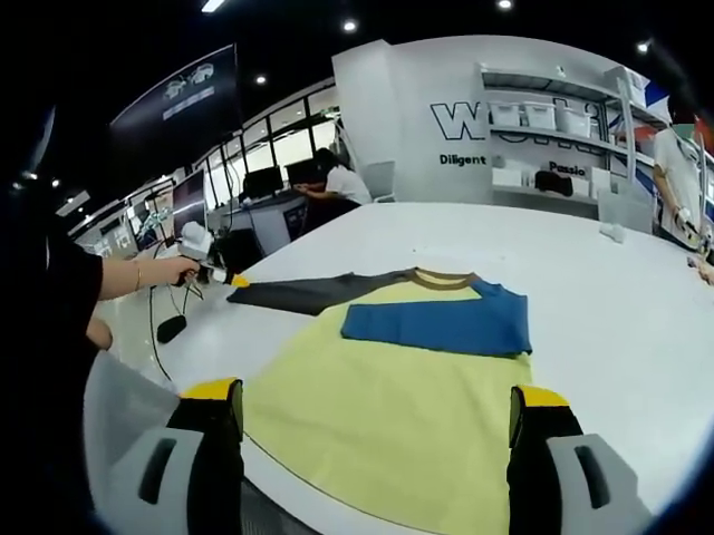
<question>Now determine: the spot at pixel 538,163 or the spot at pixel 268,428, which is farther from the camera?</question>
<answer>The spot at pixel 538,163.</answer>
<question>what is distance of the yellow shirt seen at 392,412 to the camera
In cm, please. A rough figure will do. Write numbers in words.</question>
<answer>Twenty-three centimetres.</answer>
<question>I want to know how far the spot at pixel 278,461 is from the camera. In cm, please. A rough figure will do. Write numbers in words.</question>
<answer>Eighteen centimetres.</answer>
